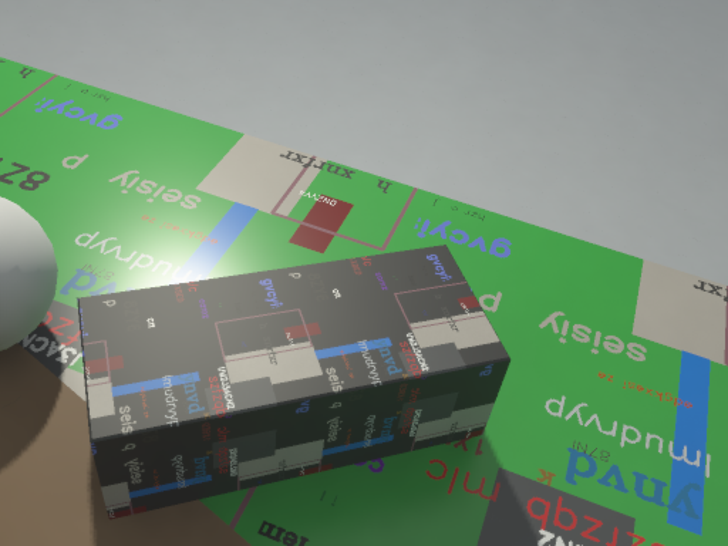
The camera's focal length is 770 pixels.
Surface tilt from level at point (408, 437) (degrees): 90
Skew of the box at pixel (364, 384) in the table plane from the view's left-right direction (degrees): 18
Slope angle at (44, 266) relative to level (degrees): 75
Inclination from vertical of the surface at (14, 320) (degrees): 2
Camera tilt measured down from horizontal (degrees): 44
